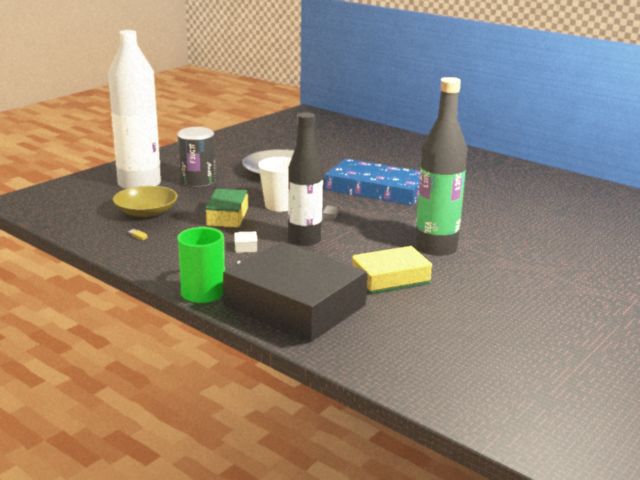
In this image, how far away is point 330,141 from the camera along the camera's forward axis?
1.997m

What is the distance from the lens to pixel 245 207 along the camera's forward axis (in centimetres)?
158.1

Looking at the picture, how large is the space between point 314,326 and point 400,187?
0.547 meters

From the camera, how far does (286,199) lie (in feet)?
5.207

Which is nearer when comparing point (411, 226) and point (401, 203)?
point (411, 226)

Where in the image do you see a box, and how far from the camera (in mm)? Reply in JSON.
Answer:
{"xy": [374, 181], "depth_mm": 1658}

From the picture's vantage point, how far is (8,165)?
13.884ft

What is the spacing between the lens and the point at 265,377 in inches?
100.72

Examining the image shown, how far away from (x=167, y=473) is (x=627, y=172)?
136.0 centimetres

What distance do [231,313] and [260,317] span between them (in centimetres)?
5.1

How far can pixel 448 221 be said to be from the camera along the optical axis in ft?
4.614

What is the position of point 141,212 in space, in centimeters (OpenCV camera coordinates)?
(-33.1, -5.1, 152.3)

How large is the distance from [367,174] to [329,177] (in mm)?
79

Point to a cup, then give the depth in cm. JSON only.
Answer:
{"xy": [275, 182], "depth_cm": 156.3}

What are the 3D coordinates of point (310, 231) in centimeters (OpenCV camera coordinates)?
(-1.7, -1.5, 144.8)

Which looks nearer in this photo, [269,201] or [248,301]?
[248,301]

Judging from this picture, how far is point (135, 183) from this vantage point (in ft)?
5.514

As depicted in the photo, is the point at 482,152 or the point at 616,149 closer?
the point at 616,149

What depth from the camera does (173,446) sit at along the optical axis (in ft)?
7.388
